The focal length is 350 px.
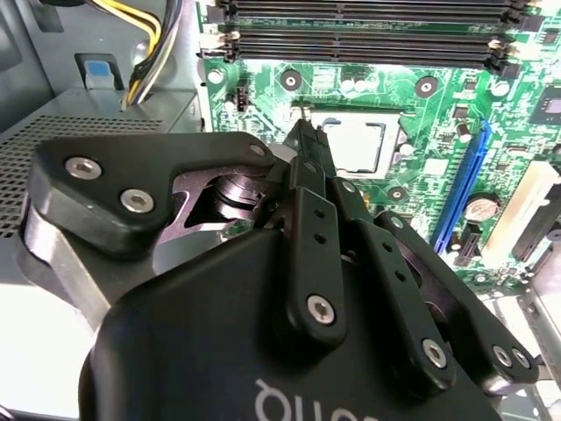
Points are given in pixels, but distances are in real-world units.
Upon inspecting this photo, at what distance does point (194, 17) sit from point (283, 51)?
0.06m

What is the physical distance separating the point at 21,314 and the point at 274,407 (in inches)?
4.09

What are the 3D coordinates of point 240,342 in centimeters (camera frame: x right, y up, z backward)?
(-0.7, -2.4, -6.3)

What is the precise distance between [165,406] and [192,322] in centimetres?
1.5

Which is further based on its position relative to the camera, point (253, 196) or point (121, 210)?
point (253, 196)

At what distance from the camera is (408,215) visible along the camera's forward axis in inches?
9.99

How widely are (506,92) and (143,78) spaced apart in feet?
0.66

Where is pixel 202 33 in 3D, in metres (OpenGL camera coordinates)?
(-0.041, 0.095, -0.187)

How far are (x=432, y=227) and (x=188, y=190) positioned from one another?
0.21m

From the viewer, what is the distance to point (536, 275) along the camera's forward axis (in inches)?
10.99

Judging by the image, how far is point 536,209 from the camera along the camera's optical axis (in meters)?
0.22

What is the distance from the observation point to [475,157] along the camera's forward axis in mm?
206

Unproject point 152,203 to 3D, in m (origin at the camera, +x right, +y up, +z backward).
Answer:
(-0.028, 0.001, -0.076)

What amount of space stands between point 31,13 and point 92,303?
215 mm

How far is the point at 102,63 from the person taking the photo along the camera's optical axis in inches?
8.40

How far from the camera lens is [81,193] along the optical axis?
6.8 centimetres

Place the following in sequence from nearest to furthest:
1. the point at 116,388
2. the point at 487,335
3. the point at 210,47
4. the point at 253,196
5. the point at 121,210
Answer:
the point at 116,388, the point at 121,210, the point at 487,335, the point at 253,196, the point at 210,47

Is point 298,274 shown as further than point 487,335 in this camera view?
No

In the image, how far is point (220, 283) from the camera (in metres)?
0.07

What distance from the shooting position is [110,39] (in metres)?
0.21

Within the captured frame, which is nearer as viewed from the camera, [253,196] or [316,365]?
[316,365]

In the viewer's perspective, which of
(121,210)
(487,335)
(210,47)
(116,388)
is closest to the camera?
(116,388)

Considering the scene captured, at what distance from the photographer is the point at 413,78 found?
0.631ft
